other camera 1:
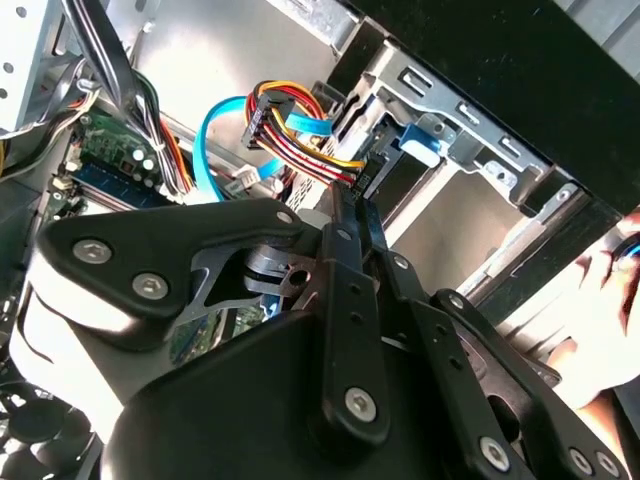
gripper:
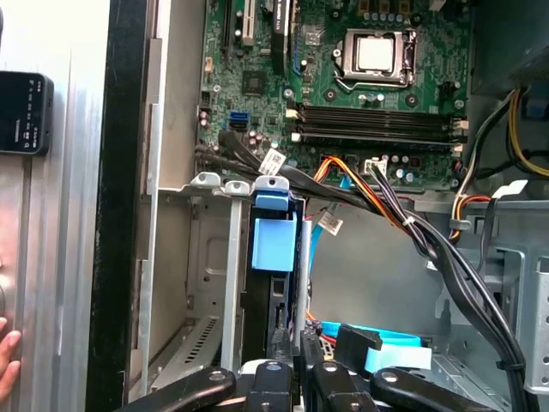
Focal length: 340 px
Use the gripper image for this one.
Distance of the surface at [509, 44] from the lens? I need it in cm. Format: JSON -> {"estimate_cm": 26.5}
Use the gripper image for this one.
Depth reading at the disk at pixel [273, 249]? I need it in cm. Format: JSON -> {"estimate_cm": 17.3}
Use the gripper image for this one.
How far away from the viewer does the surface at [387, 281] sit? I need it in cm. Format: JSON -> {"estimate_cm": 32.9}
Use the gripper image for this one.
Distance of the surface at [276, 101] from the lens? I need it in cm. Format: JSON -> {"estimate_cm": 31.1}
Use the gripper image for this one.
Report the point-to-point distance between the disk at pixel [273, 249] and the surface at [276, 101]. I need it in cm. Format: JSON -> {"estimate_cm": 18.2}
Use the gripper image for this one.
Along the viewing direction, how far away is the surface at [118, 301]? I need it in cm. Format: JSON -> {"estimate_cm": 15.7}
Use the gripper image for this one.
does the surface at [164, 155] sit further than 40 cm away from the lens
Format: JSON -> {"estimate": false}
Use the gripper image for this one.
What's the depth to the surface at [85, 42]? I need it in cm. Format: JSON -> {"estimate_cm": 33.2}
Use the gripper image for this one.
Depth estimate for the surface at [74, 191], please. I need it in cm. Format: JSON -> {"estimate_cm": 33.4}
